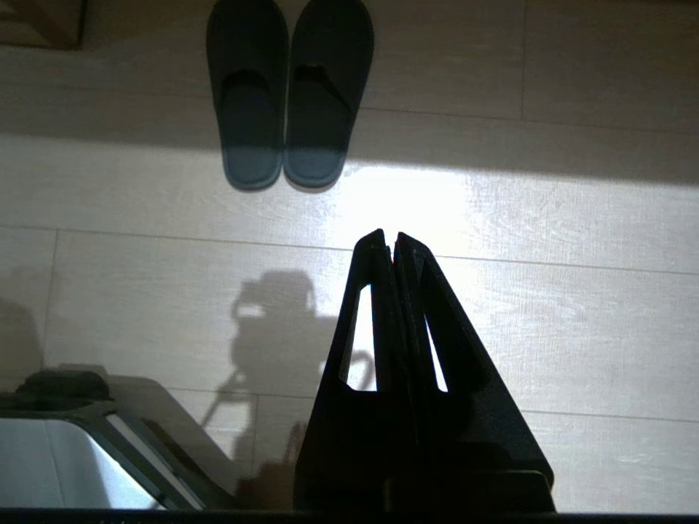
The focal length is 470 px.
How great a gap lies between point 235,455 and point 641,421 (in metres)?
0.53

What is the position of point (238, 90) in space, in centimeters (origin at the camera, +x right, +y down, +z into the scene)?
(-14.6, -22.6, 61.6)

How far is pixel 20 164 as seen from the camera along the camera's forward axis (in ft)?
2.06

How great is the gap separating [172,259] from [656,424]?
2.192ft

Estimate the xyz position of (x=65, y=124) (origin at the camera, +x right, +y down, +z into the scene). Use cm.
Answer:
(-38.2, -18.5, 63.1)

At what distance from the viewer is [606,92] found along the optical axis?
0.64 metres

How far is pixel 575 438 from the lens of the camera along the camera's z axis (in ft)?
1.96

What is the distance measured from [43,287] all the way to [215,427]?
0.29m

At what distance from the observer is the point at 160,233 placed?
0.62 m

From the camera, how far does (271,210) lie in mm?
623

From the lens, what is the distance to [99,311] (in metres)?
0.61

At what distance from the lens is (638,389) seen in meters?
0.60

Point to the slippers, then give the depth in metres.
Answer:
[291, 94], 0.619 metres

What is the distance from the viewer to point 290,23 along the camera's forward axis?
641mm

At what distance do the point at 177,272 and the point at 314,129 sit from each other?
25.8 centimetres
